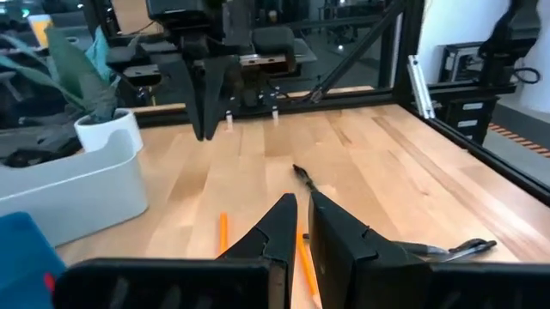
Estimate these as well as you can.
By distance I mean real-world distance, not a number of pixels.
Operator: Please compute the straight-line distance between the spot at pixel (279,177) and the spot at pixel (527,88). No need to be exact. Reply in plain English.
Robot: Straight line: 326 centimetres.
Operator: How far is the spot at pixel (99,168) located from the spot at pixel (505,224)? No need to be exact. Reply in plain English.
Robot: My estimate is 54 centimetres.
Operator: How far off is the spot at pixel (99,168) from whoever took this picture? No need to be exact. Reply in plain English.
Robot: The spot at pixel (99,168) sits about 43 centimetres away.
Operator: closer one? the spot at pixel (460,218) / the spot at pixel (63,62)
Reply in plain English.
Robot: Should be the spot at pixel (460,218).
Operator: Which is nearest the camera out of the spot at pixel (479,194) and the spot at pixel (527,88)? Reply in plain English.
Robot: The spot at pixel (479,194), I think.
Operator: Check whether the distance from the camera to the spot at pixel (505,224) is below 60 centimetres.
Robot: Yes
Operator: If I'm looking through this camera, how far away is the spot at pixel (279,177)? No need to be exact. Reply in plain English.
Robot: About 42 centimetres from the camera.
